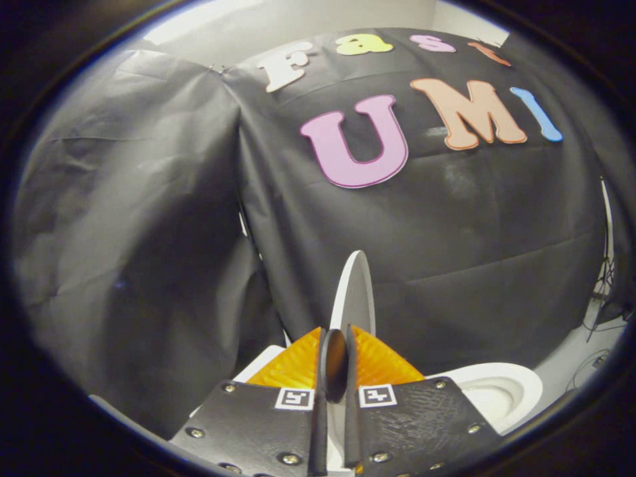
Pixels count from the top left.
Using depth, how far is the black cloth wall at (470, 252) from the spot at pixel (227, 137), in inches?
It comes to 34.7 inches.

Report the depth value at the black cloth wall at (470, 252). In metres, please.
Roughly 0.537 metres from the viewpoint.

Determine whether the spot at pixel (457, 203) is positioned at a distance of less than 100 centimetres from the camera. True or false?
true

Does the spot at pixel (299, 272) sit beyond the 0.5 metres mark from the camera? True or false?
true

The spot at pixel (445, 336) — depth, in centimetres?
Approximately 57.7 centimetres.

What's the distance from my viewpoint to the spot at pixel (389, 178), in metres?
Close to 0.612 metres.

